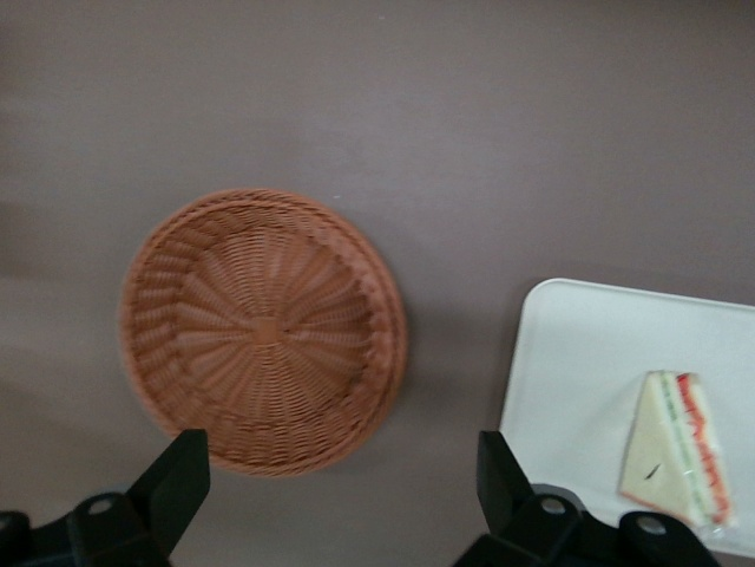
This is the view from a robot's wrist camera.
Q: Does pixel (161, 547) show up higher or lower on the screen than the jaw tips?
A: Lower.
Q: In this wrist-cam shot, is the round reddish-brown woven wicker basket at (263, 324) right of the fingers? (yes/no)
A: No.
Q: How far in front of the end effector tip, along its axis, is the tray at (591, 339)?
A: 12.1 inches.
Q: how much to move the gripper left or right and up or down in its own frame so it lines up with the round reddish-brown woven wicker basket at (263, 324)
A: Left: 4.4 inches, down: 1.5 inches.
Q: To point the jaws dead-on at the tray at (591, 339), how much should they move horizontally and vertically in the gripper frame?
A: Right: 9.2 inches, down: 2.0 inches.
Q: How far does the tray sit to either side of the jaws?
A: Right: 9.2 inches.
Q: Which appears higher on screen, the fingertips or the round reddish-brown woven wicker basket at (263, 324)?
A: The round reddish-brown woven wicker basket at (263, 324).
